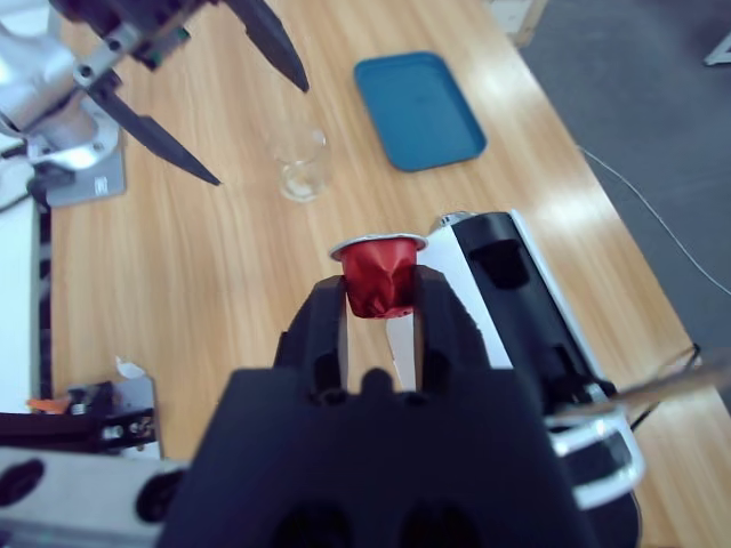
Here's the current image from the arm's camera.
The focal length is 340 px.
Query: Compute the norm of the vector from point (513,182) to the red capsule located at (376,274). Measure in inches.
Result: 19.7 inches
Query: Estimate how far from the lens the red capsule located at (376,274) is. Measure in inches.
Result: 4.8 inches
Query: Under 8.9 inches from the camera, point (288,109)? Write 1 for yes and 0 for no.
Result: 0
